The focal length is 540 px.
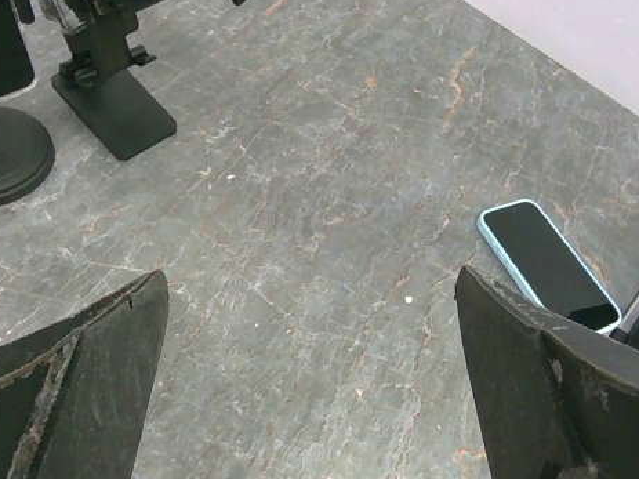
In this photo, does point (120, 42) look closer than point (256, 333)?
No

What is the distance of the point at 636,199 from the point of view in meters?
0.611

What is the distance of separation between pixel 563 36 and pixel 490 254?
41.6 cm

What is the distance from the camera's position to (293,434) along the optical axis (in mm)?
398

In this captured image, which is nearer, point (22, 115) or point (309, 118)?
point (22, 115)

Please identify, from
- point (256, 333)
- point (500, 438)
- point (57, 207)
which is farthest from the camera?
point (57, 207)

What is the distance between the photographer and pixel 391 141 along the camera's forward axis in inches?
23.15

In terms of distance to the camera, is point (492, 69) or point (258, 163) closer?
point (258, 163)

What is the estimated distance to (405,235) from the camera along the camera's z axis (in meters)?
0.520

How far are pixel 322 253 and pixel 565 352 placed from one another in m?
0.404

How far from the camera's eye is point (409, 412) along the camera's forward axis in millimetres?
424

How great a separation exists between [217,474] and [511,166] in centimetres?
43.8

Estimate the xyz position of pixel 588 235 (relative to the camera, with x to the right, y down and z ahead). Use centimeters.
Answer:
(28.3, -0.5, 56.6)

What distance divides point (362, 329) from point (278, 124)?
24.2 cm

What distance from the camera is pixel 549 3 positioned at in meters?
0.737

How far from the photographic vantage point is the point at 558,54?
2.508 ft

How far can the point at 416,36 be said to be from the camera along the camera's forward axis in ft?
2.339

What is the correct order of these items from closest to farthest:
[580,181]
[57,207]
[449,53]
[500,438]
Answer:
[500,438], [57,207], [580,181], [449,53]

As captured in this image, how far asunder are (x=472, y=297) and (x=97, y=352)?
3.40 inches

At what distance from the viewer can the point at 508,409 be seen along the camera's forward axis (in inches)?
4.35

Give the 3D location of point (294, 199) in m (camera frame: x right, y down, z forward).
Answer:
(-0.024, -0.039, 0.519)

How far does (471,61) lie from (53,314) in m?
0.576

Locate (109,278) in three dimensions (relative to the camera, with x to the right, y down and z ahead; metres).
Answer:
(-0.170, 0.031, 0.439)
